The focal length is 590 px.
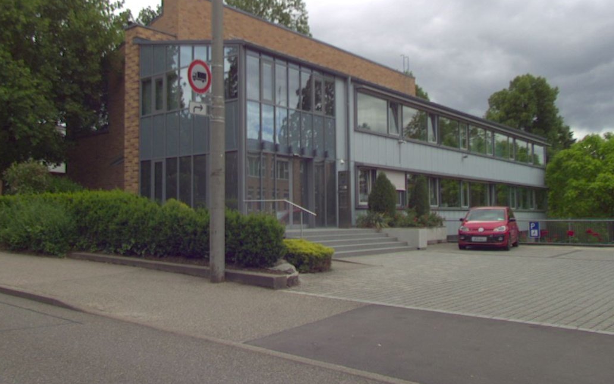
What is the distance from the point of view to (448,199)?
1242 inches

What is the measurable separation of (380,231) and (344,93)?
17.9ft

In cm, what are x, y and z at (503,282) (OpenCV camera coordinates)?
(363, 163, 1150)

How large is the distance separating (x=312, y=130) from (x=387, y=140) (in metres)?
5.42

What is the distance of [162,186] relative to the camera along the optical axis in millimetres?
20135

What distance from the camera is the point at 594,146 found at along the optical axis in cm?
4239

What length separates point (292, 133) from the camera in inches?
789

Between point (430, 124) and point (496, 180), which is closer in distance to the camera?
point (430, 124)

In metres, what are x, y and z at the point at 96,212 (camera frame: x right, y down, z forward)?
(-4.87, 0.47, 13.36)

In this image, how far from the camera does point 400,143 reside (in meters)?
26.2

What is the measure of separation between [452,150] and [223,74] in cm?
2204

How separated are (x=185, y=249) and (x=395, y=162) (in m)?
15.4

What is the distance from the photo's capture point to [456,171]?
3098cm

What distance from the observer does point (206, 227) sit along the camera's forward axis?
11366mm

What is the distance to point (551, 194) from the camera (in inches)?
1773

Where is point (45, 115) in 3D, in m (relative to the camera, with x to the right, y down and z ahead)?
(-9.59, -2.71, 20.96)

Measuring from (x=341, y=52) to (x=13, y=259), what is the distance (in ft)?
74.6

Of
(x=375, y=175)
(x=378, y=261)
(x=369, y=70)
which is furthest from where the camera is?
(x=369, y=70)

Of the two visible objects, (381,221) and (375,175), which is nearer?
(381,221)

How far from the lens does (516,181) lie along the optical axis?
3861 centimetres

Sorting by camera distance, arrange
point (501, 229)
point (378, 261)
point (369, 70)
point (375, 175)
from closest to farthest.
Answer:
point (378, 261)
point (501, 229)
point (375, 175)
point (369, 70)

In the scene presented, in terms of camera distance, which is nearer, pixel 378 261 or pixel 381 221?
pixel 378 261

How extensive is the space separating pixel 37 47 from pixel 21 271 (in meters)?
13.0
